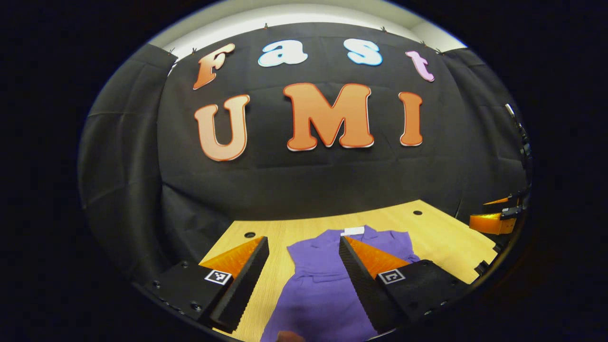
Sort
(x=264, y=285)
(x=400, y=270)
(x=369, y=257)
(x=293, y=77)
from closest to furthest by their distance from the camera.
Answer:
(x=400, y=270)
(x=369, y=257)
(x=264, y=285)
(x=293, y=77)

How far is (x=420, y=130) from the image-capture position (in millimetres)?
610

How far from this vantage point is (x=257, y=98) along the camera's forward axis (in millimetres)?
574

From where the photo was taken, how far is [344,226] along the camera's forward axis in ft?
2.206

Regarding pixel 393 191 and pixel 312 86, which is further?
pixel 393 191

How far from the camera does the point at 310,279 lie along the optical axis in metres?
0.363

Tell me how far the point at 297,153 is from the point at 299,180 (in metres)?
0.144

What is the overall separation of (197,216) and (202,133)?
0.570 m

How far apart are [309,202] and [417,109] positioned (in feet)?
2.664

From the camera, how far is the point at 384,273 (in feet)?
0.215

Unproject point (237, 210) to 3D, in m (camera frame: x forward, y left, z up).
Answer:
(0.763, 0.364, -0.219)

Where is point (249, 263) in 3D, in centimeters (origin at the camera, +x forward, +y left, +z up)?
(9.1, 4.0, -7.5)

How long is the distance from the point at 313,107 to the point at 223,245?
2.639 feet

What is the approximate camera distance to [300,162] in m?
0.679

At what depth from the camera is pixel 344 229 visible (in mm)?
650

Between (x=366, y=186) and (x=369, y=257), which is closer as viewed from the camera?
(x=369, y=257)

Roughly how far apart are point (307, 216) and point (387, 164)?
0.514 meters

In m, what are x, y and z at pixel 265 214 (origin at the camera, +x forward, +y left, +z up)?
(0.774, 0.204, -0.239)

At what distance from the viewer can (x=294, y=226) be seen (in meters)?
0.736

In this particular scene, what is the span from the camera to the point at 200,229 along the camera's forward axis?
2.499 feet

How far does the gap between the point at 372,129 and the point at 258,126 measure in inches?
20.15

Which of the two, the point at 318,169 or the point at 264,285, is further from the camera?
the point at 318,169

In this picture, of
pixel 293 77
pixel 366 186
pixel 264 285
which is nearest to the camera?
pixel 264 285
